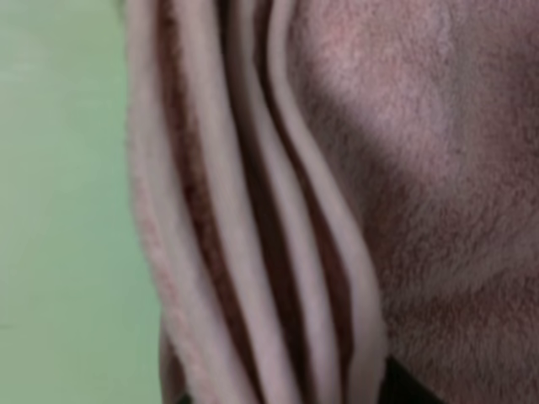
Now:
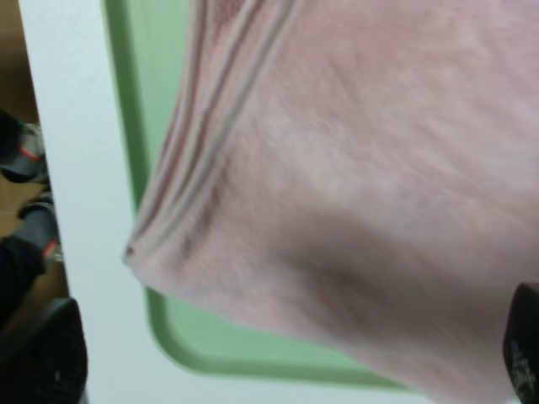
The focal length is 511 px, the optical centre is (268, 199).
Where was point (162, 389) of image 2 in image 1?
out of view
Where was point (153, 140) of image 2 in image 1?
out of view
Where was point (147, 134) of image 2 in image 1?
out of view
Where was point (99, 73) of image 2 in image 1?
out of view
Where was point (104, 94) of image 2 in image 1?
out of view
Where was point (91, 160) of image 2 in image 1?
out of view
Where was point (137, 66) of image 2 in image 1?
out of view
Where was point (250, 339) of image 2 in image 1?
out of view
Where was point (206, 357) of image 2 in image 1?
out of view
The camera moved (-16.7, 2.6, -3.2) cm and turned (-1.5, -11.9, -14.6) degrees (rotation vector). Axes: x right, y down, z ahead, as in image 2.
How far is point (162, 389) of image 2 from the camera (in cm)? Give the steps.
In image 1: out of view, so can't triangulate
Depth by eye ≈ 32.3 cm
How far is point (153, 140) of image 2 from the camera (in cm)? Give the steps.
In image 1: out of view, so can't triangulate
Depth by eye ≈ 26.9 cm
